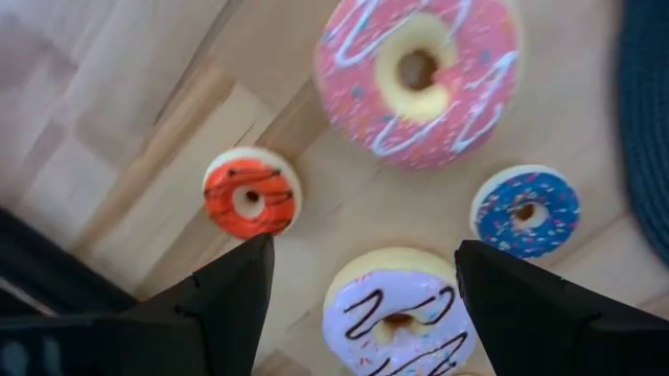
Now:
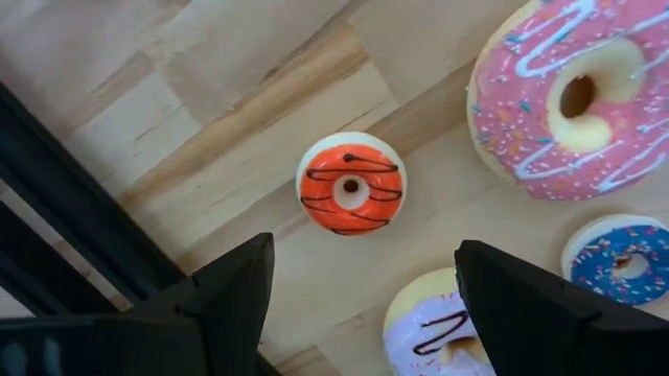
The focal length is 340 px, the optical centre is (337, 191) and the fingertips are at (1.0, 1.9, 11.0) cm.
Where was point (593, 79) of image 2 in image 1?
[425, 52]
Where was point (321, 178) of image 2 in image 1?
[216, 195]
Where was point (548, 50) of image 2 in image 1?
[357, 39]
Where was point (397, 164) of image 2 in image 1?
[280, 168]
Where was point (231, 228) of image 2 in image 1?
[173, 255]
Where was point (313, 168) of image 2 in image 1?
[208, 188]
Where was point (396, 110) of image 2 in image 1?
[275, 119]
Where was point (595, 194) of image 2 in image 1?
[454, 156]
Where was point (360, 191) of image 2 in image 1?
[259, 200]
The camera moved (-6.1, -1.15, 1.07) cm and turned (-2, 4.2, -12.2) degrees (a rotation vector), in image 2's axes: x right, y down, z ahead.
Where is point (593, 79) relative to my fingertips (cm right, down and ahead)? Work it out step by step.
Same point in image 1: (425, 52)
Lens distortion: small
Corrected for the turn = (425, 52) rotated by (2, -4.2, 12.2) degrees = (428, 60)
Shift in x = 428 - 593 = -165 px
Pixels from centre = 428 - 337 = 91 px
Depth = (focal length * move right - pixels from centre * move ahead) / shift = (340 * (-6.1) - 91 * 1.07) / (-165) = (-2074 - 97.37) / (-165) = -2171.37 / (-165) = 13.2 cm
Right of the camera ≈ 10.1 cm
Down from the camera ≈ -4.4 cm
Offset = (right, down, depth) - fingertips = (10.1, -4.4, 13.2) - (1.0, 1.9, 11.0) = (9.1, -6.3, 2.2) cm
Between the fingers? no
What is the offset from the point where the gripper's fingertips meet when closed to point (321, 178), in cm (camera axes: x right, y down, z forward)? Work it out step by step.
Same point in image 1: (216, 195)
Lens distortion: small
Corrected for the turn = (216, 195) rotated by (2, -4.2, 12.2) degrees = (190, 154)
Shift in x = 190 - 321 = -131 px
Pixels from centre = 190 - 337 = -147 px
Depth = (focal length * move right - pixels from centre * move ahead) / shift = (340 * (-6.1) - (-147) * 1.07) / (-131) = (-2074 - (-157.29)) / (-131) = -1916.71 / (-131) = 14.6 cm
Right of the camera = (x - centre x) * depth / focal length = (321 - 337) * 14.6 / 340 = -0.7 cm
Down from the camera = (y - centre y) * depth / focal length = (178 - 191) * 14.6 / 340 = -0.6 cm
Offset = (right, down, depth) - fingertips = (-0.7, -0.6, 14.6) - (1.0, 1.9, 11.0) = (-1.7, -2.5, 3.6) cm
Between the fingers? no
